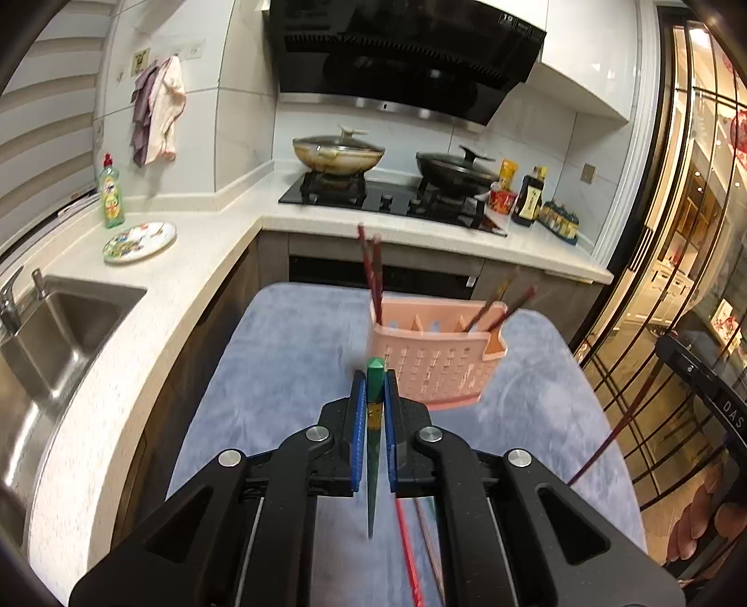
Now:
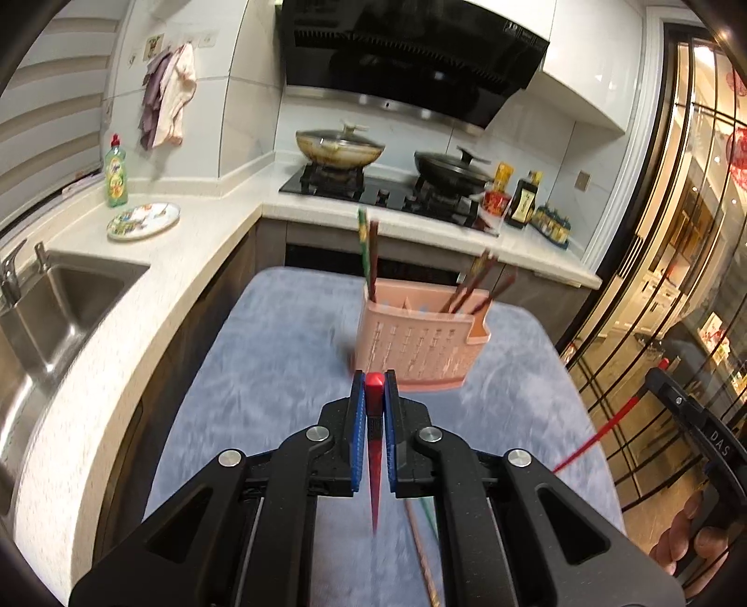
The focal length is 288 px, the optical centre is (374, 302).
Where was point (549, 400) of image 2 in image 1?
[567, 409]
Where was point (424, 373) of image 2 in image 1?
[438, 392]
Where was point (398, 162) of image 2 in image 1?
[400, 164]
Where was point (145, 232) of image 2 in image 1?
[142, 253]
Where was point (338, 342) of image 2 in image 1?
[346, 360]
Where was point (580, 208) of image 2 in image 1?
[587, 202]
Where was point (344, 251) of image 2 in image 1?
[349, 260]
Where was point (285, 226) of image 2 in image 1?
[286, 238]
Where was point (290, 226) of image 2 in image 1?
[292, 237]
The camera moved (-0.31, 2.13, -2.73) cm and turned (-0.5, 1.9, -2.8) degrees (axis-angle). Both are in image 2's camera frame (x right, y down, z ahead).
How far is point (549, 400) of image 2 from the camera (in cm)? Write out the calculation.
In image 1: (567, 409)
Lens distortion: too large to triangulate
Depth: about 44.7 cm
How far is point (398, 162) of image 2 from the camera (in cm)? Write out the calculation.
In image 1: (400, 164)
Lens distortion: too large to triangulate
Depth: about 122.9 cm
